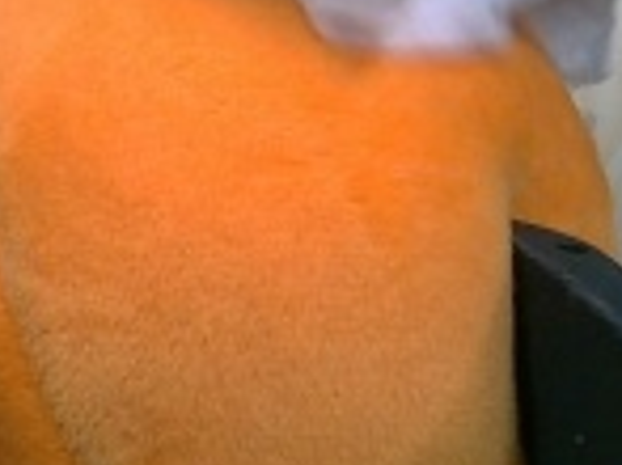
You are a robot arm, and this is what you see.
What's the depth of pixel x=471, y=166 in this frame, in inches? About 3.7 in
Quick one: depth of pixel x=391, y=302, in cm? About 7.8 cm
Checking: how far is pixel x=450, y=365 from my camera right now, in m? About 0.080 m
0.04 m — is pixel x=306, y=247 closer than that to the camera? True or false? False
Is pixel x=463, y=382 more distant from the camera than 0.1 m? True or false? False
